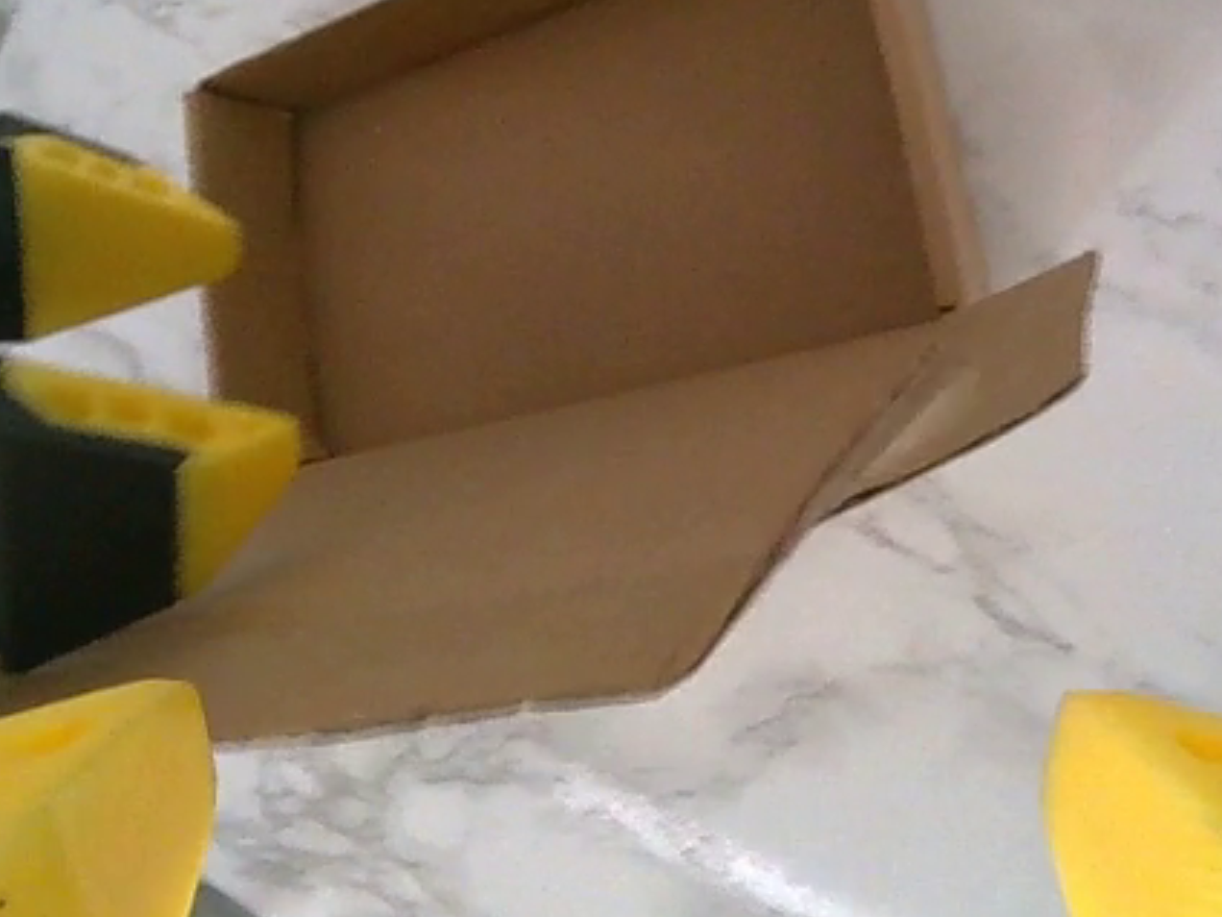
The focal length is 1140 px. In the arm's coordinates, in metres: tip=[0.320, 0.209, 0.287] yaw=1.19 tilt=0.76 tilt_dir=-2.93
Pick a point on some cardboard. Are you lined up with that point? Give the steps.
Cardboard: at (606, 295)
Spot straight below the gripper: (1072, 574)
Offset right in the image ≈ -0.152 m
Offset up in the image ≈ 0.095 m
Image right, in the arm's axes = (cos(yaw), sin(yaw)) = (cos(1.19), sin(1.19)) = (0.372, 0.928)
Image up, in the arm's axes = (-sin(yaw), cos(yaw)) = (-0.928, 0.372)
Move = offset right × image right + offset up × image up = -0.152 × (0.372, 0.928) + 0.095 × (-0.928, 0.372) = (-0.145, -0.106) m
Target = tip + move = (0.320, 0.209) + (-0.145, -0.106) = (0.175, 0.103) m
Length of the move = √((-0.145)² + (-0.106)²) = 0.180 m
Lined up (within 0.02 m)? 0.180 ≥ 0.02, so no
